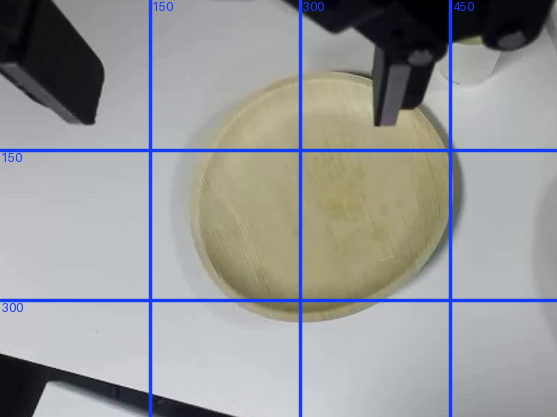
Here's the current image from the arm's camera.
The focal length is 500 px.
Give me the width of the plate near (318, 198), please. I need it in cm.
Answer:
approx. 25.7 cm
